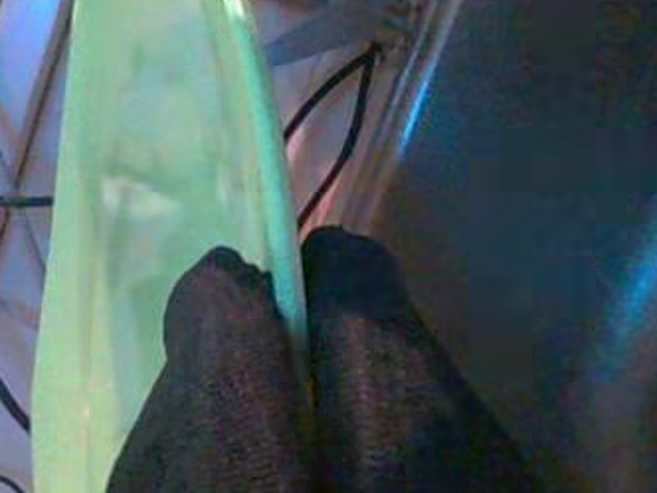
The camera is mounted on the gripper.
Compute the depth of the point at (x=204, y=341) in camera coordinates.
Answer: 2.9 inches
At what distance from the camera does the plate @ (x=159, y=143) appear?
Answer: 6.9 inches
What's the z-distance of the point at (x=400, y=396) from the camera?
Answer: 2.6 inches
Tell me the distance between the point at (x=400, y=396) and the plate @ (x=159, y=143).
Answer: 4.8 inches
Assess if the point at (x=8, y=189) is at a larger distance from the camera than the point at (x=78, y=478). (Y/N)
Answer: Y
The point at (x=418, y=400) is how far from the camera?
Answer: 2.6 inches
which is nearer, the point at (x=86, y=426) or the point at (x=424, y=14)
Answer: The point at (x=86, y=426)
